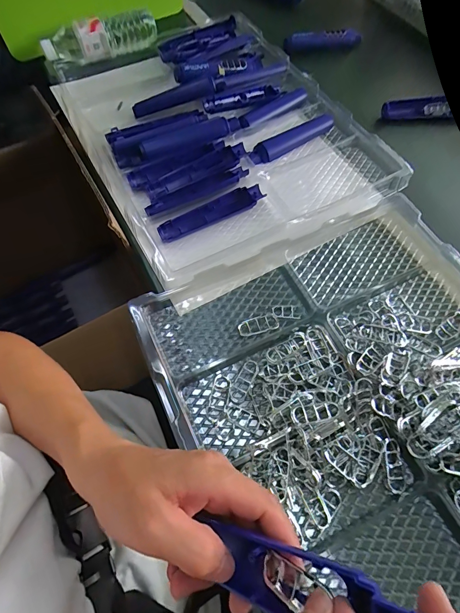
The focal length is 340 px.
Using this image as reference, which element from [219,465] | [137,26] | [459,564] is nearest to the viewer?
[219,465]

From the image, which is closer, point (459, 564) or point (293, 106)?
point (459, 564)

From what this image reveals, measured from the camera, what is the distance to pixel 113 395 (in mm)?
497

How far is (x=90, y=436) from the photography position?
26.4 cm

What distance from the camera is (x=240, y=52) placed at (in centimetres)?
69.7

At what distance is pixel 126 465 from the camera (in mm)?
230

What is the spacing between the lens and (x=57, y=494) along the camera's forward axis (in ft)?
0.954

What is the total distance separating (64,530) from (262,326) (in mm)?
283

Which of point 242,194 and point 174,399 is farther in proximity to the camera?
point 242,194

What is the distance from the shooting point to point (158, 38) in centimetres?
69.9

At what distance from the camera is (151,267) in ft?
1.468

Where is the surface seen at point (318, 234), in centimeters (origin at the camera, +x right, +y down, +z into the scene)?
(12.7, -10.3, 48.9)

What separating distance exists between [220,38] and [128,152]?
364 millimetres

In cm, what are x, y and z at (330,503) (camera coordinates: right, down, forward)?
(10.2, 20.1, 34.6)

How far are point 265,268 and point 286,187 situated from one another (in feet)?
0.504

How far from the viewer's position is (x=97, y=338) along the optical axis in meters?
0.573

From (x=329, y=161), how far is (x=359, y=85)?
2.193 feet

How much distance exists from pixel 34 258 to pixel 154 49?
536mm

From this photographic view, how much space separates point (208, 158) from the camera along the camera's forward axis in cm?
53.9

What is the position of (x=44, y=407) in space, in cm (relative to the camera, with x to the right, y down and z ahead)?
(-16.2, 8.8, 29.6)

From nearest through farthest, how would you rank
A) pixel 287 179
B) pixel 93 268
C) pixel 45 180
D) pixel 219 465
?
pixel 219 465
pixel 287 179
pixel 45 180
pixel 93 268

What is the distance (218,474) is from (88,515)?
0.522 feet

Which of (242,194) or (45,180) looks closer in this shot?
(242,194)
